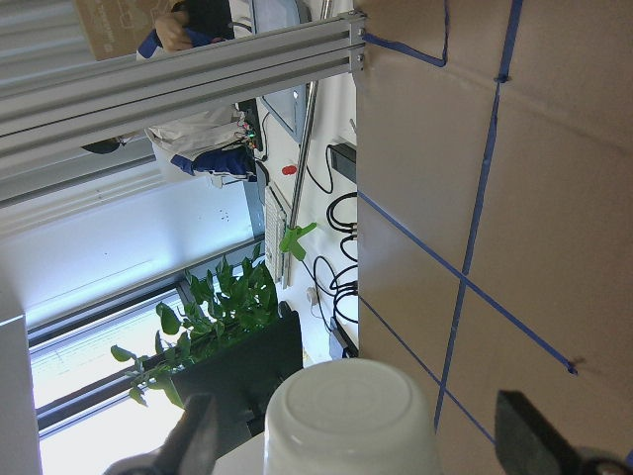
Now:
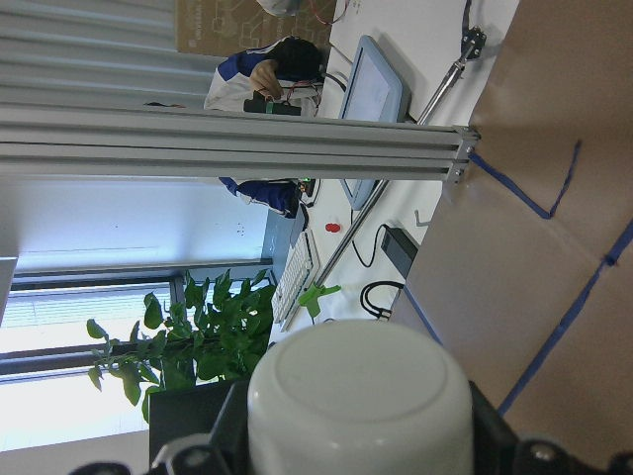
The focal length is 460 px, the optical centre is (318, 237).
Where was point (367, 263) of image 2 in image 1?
[329, 190]
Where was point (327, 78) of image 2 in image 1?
[235, 27]
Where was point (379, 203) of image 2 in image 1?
[317, 126]
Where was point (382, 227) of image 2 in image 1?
[327, 148]
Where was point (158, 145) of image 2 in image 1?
[55, 119]
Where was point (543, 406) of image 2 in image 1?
[496, 240]
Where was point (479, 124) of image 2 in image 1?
[361, 3]
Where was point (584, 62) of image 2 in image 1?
out of view
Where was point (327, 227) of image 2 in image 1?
[284, 171]
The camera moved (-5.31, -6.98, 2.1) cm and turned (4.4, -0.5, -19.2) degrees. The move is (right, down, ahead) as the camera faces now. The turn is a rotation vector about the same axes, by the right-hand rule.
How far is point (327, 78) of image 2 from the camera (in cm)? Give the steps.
Same point in image 1: (235, 27)
Lens distortion: small
Without the rotation = (235, 27) rotated by (-4.4, 0.5, 19.2) degrees = (307, 54)
Disparity in y = 54 - 78 = -24 px
Pixels from centre = 54 - 237 = -183 px
Depth = (focal length × move down - pixels from centre × move ahead) / disparity = (460 × (-6.98) - (-183) × 2.1) / (-24) = (-3210.8 - (-384.3)) / (-24) = -2826.5 / (-24) = 117.8 cm
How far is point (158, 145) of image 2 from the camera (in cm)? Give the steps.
Same point in image 1: (55, 119)
Lens distortion: small
Without the rotation = (55, 119) rotated by (-4.4, 0.5, 19.2) degrees = (112, 79)
Disparity in y = 79 - 145 = -66 px
Pixels from centre = 79 - 237 = -158 px
Depth = (focal length × move down - pixels from centre × move ahead) / disparity = (460 × (-6.98) - (-158) × 2.1) / (-66) = (-3210.8 - (-331.8)) / (-66) = -2879 / (-66) = 43.6 cm
